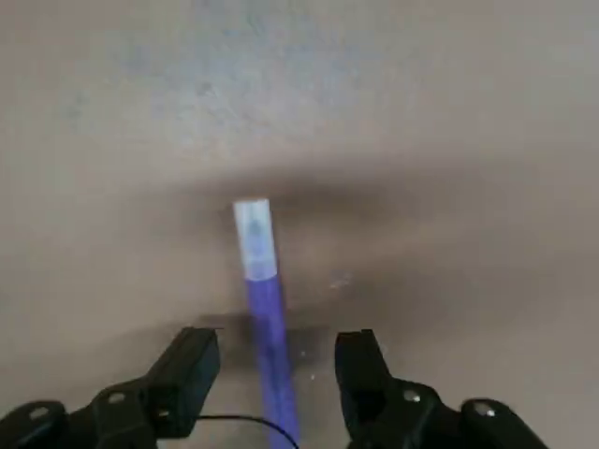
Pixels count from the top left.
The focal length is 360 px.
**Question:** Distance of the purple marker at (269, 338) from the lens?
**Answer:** 173 mm

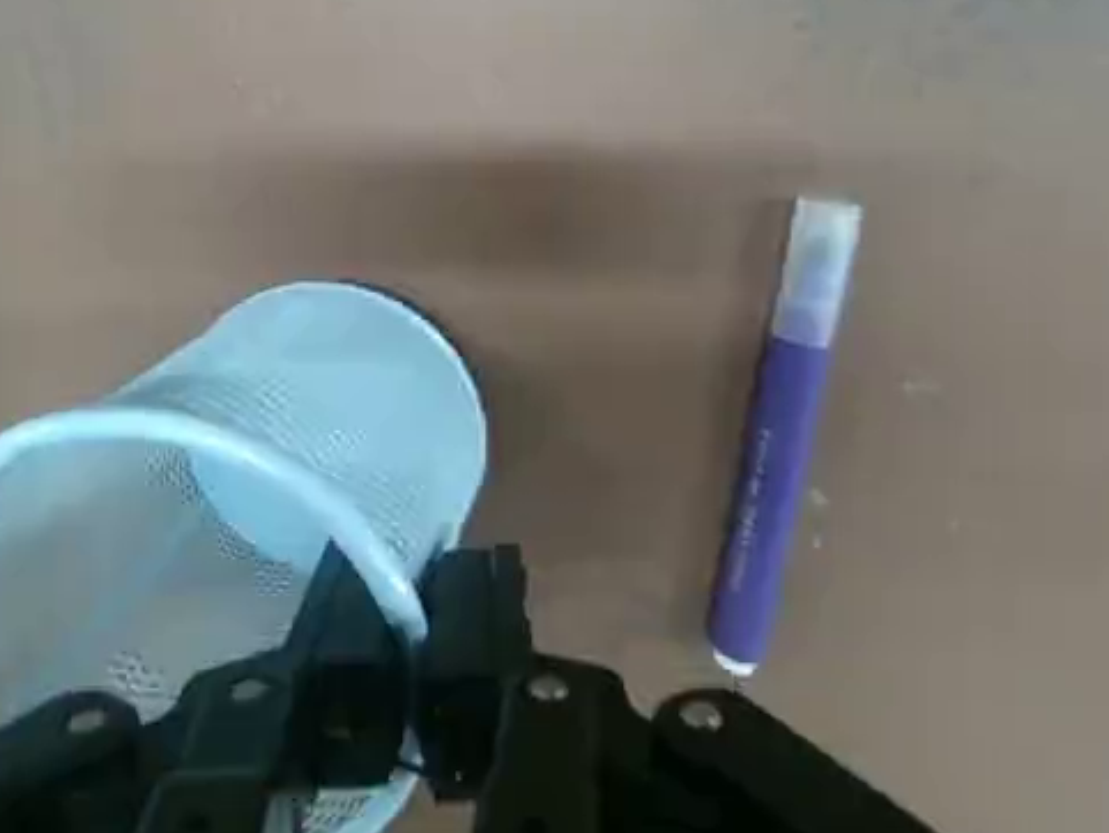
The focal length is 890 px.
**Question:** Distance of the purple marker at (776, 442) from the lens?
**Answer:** 230 mm

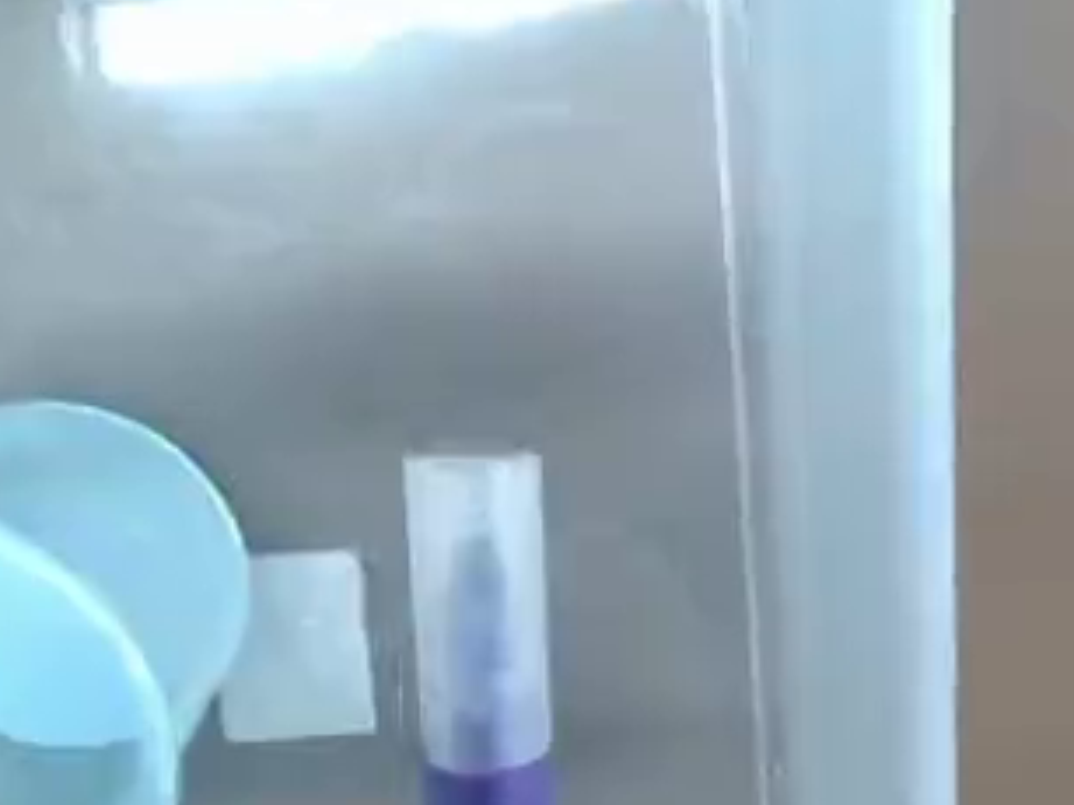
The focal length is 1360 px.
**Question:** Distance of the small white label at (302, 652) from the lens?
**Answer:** 313 mm

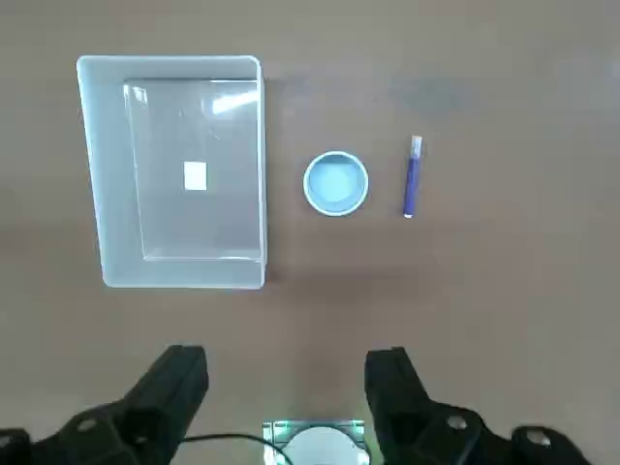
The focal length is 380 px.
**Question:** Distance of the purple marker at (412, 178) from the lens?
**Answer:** 606 mm

